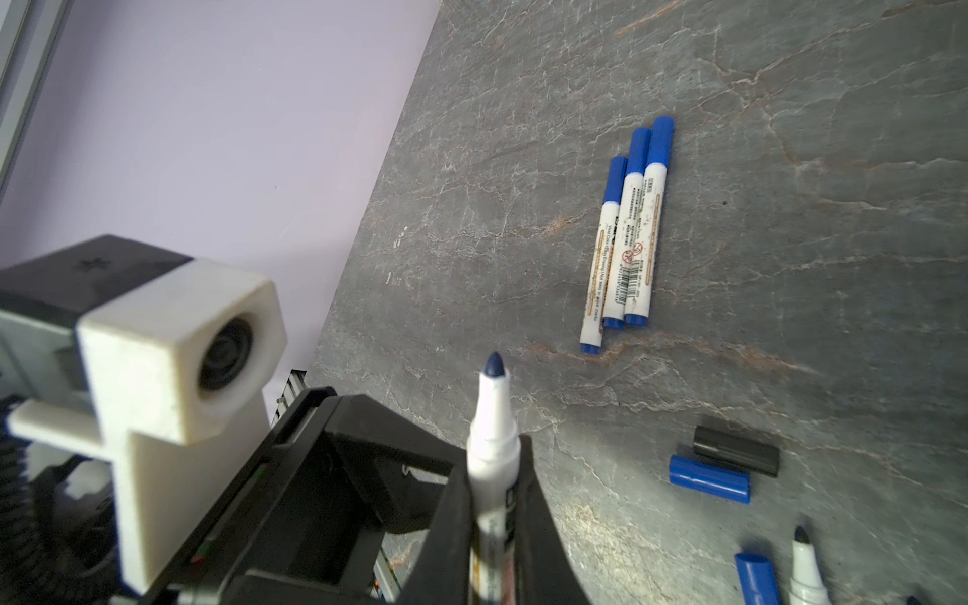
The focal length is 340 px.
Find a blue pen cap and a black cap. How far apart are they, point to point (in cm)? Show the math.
Blue pen cap: at (660, 145), depth ≈ 23.1 cm
Black cap: at (751, 455), depth ≈ 16.0 cm
Gap in the image plane ≈ 16.5 cm
Depth gap = 23.1 - 16.0 = 7.1 cm
Straight-line distance = sqrt(gap in the image plane^2 + depth gap^2) = sqrt(16.5^2 + 7.1^2) = 18.0 cm
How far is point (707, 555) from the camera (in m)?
0.173
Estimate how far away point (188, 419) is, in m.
0.075
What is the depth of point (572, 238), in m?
0.275
